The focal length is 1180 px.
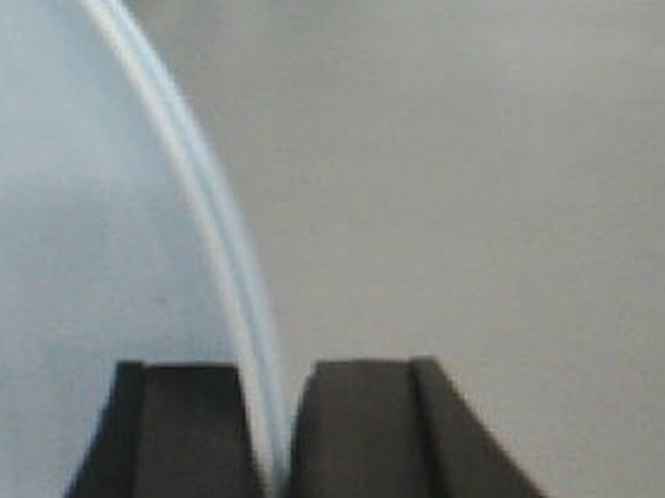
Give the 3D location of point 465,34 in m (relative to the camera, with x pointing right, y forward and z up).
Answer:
(0.326, 2.851, 0.523)

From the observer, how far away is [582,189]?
7.032 ft

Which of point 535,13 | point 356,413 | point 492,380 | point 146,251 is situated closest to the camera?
point 356,413

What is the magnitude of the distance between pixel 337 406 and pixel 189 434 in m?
0.013

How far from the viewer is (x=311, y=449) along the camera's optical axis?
10.3cm

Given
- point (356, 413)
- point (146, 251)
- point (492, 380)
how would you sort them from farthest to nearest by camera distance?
point (492, 380) → point (146, 251) → point (356, 413)

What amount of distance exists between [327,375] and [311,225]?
1982mm

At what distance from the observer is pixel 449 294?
6.193 feet

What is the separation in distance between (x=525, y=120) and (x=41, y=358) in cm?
232.2

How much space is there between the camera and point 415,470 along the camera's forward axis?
0.100 metres

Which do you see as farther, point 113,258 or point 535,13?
point 535,13

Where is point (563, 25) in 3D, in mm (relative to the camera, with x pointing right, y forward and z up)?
(560, 2845, 544)

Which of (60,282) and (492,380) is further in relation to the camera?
(492,380)

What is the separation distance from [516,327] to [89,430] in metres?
1.688

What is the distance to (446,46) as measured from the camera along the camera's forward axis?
2785mm

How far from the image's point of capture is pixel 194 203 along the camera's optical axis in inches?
4.83

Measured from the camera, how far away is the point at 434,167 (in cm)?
225.7

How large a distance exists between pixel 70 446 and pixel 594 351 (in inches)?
64.85

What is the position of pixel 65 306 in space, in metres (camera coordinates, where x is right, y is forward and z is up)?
(-0.032, 0.141, -0.007)

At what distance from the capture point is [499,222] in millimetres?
2068

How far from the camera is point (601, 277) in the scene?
6.218 ft

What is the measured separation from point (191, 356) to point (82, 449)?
0.023m

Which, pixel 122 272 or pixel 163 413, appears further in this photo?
pixel 122 272
